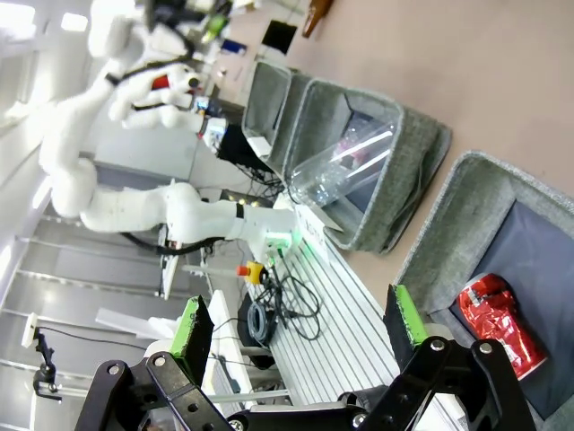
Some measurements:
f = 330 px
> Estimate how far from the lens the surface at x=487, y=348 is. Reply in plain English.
The depth of the surface at x=487, y=348 is 3.4 in.
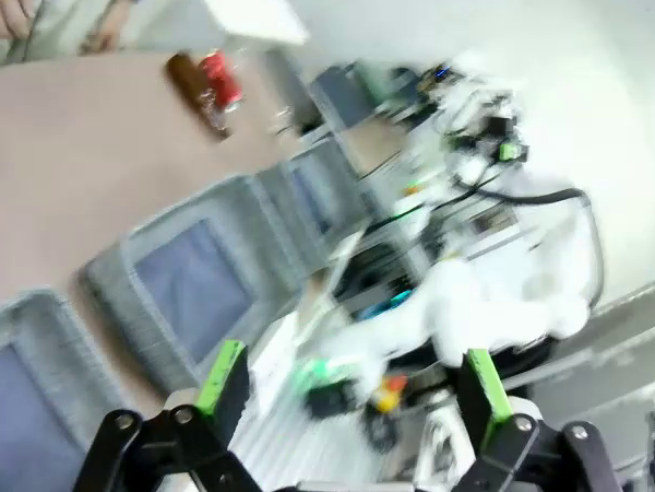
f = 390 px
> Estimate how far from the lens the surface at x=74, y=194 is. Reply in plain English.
The depth of the surface at x=74, y=194 is 18.4 in.
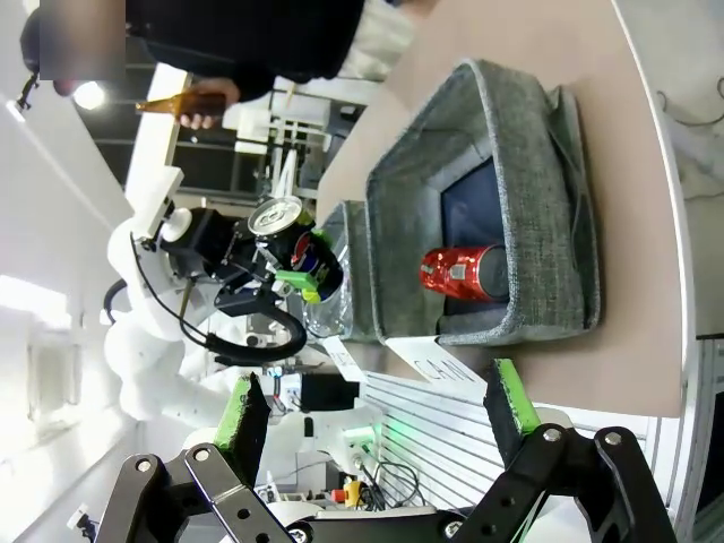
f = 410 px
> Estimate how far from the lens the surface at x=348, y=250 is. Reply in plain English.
The depth of the surface at x=348, y=250 is 22.2 in.
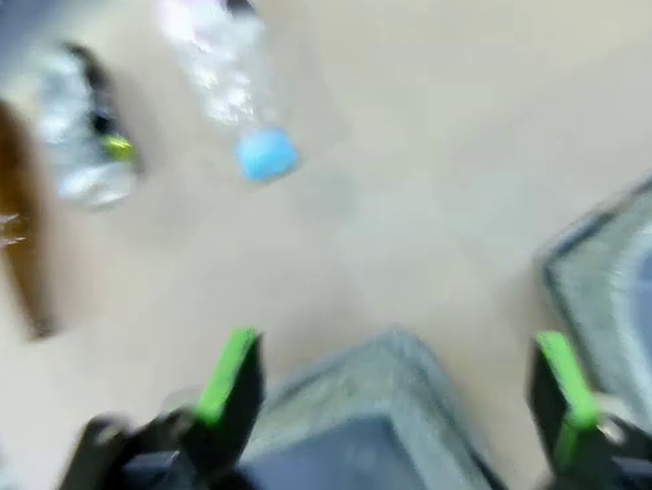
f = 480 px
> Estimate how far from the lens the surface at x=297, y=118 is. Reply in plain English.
The depth of the surface at x=297, y=118 is 12.4 in.
